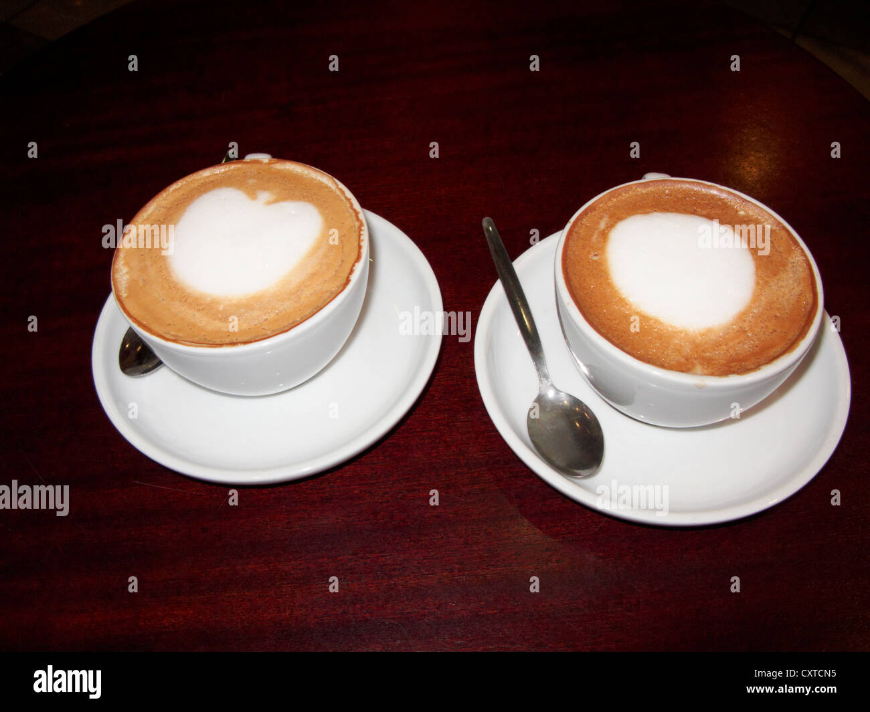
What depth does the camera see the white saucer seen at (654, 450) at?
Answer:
approx. 36.2 cm
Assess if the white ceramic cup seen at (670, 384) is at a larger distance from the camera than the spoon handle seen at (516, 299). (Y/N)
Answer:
N
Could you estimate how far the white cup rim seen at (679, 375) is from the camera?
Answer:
approx. 31.7 cm
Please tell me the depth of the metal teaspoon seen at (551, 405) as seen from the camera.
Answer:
approx. 36.9 cm
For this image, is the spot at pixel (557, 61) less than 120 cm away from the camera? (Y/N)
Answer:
Y
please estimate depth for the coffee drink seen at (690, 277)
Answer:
approx. 34.0 cm
